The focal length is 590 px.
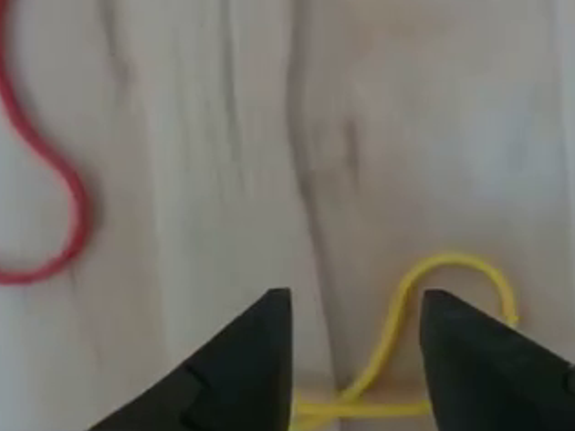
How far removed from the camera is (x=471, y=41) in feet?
0.399

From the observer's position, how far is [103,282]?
12.8 cm

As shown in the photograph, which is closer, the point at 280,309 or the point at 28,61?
the point at 280,309

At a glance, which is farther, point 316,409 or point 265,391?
point 316,409

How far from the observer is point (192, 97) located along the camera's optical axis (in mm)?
125

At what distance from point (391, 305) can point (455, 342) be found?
1.50 inches

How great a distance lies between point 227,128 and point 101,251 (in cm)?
3.7

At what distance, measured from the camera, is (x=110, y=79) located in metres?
0.126

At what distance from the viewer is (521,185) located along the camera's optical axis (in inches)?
4.80

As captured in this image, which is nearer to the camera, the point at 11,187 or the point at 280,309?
the point at 280,309

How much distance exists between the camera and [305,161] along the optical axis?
0.408 feet

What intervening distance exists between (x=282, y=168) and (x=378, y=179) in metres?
0.020

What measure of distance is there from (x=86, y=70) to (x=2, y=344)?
0.062m

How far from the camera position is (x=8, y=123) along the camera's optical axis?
128mm

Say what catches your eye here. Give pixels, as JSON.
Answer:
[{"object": "yellow rubber band", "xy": [393, 324]}]

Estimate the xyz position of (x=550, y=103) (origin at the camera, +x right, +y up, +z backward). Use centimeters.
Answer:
(5.5, 2.3, -12.1)

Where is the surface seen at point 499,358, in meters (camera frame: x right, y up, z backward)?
(0.027, -0.019, -0.075)

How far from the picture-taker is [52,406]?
0.424 feet
